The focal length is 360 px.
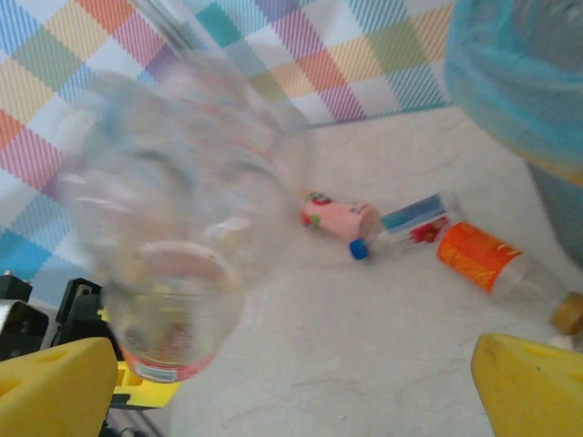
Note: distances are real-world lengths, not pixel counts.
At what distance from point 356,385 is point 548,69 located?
0.391m

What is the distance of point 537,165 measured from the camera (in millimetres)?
223

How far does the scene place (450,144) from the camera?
0.585 metres

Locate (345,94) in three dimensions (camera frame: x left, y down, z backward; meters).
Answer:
(-0.126, -0.271, -0.769)

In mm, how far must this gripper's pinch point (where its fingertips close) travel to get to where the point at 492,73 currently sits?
221

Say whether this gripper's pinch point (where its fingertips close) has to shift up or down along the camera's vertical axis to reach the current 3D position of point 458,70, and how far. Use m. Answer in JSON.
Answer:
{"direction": "up", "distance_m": 0.140}

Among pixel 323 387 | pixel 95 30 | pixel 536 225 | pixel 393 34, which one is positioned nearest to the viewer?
pixel 536 225

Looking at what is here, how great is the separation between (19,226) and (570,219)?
84.1cm

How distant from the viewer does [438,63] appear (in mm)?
607

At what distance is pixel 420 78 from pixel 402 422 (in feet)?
1.835

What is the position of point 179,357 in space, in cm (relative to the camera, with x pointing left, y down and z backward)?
(5.0, 6.4, -16.5)

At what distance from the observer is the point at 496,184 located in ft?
1.618

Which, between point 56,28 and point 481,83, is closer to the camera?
point 481,83

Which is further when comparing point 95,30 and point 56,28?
point 95,30

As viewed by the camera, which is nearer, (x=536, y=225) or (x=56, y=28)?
(x=536, y=225)

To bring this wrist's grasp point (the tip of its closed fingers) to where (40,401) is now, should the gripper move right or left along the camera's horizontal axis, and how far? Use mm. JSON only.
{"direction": "left", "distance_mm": 48}

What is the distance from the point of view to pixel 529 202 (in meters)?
0.451

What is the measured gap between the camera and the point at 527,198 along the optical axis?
45.4cm

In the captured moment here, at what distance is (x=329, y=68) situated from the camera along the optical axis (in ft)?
2.400

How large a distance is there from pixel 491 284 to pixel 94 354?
1.284 ft

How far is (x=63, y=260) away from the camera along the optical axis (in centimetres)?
72.1

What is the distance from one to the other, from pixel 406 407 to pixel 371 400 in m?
0.044

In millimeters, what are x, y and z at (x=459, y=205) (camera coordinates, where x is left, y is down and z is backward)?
(-246, -21, -509)

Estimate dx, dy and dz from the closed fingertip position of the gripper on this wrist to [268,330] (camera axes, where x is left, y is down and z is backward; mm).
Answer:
(33, 147, -497)

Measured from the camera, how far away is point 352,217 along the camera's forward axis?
54.3 cm

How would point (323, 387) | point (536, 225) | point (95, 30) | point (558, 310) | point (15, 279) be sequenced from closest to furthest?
point (15, 279), point (558, 310), point (536, 225), point (323, 387), point (95, 30)

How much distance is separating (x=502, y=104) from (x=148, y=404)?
296 millimetres
